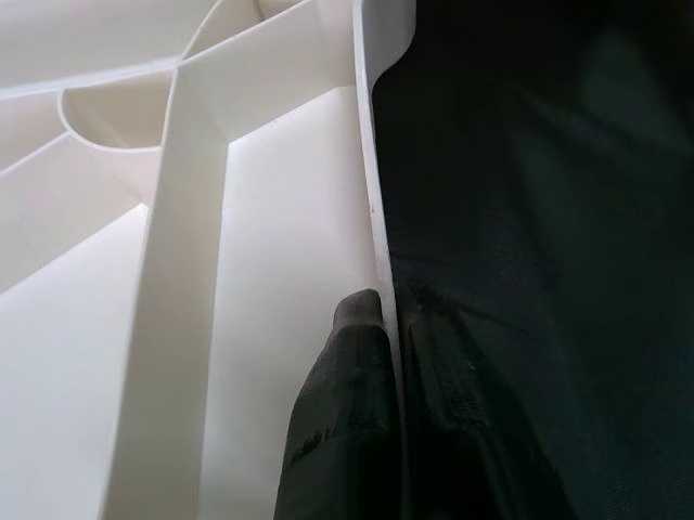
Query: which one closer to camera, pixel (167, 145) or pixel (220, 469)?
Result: pixel (220, 469)
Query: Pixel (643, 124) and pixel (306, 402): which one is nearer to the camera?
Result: pixel (306, 402)
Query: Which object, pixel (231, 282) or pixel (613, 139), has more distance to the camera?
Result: pixel (613, 139)
